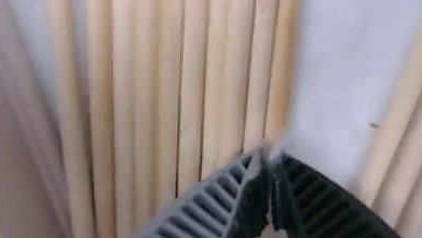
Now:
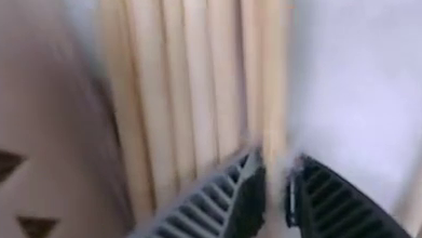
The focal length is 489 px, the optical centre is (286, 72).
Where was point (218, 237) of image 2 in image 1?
moved
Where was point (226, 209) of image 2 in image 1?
moved
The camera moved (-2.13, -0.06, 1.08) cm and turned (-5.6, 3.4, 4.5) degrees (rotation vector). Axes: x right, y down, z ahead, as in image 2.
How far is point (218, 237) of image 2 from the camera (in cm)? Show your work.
Match in image 1: it moved, so can't triangulate
Depth by eye ≈ 12.8 cm
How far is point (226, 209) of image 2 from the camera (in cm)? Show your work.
Match in image 1: it moved, so can't triangulate
Depth by eye ≈ 13.9 cm
